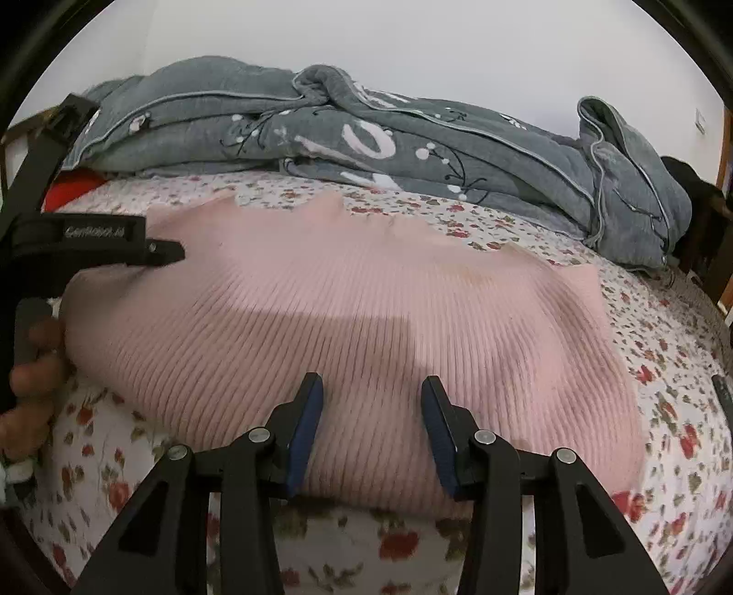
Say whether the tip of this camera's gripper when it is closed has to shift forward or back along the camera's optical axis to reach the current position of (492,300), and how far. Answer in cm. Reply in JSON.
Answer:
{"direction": "forward", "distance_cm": 3.2}

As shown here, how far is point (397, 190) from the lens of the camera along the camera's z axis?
17.17 inches

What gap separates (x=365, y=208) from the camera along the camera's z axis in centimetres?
36.7

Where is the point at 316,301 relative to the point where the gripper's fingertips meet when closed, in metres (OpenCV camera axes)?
(-0.032, -0.042, 0.028)

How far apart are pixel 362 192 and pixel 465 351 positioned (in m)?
0.364

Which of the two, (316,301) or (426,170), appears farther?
(426,170)

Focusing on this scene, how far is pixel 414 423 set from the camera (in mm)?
104

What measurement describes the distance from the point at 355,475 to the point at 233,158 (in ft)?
1.906

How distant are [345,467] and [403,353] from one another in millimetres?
61

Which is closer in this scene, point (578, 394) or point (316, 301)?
point (578, 394)

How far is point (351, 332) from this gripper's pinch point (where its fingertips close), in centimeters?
3.1

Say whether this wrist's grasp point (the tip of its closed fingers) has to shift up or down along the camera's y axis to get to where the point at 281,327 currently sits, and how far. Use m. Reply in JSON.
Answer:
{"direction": "up", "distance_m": 0.029}

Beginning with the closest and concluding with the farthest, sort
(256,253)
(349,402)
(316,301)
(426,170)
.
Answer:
1. (349,402)
2. (316,301)
3. (256,253)
4. (426,170)

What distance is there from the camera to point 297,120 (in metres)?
0.395

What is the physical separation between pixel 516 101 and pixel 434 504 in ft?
2.967

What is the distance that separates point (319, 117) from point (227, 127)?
0.604 ft

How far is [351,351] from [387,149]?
1.326 ft

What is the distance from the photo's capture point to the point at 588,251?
39.7 cm

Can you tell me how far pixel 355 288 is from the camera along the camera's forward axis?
0.559 ft

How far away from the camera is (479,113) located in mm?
543

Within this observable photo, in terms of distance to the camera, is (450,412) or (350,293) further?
(350,293)

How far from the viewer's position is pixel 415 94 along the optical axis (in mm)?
603

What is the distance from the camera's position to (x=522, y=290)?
170mm

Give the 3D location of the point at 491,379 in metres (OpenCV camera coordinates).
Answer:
(0.053, 0.030, 0.116)

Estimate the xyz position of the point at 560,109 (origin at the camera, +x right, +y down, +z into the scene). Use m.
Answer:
(0.558, -0.601, 0.531)

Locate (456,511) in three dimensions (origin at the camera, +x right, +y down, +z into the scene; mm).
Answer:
(31, 74, 82)

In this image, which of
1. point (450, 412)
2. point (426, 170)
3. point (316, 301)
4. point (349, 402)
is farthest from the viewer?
point (426, 170)
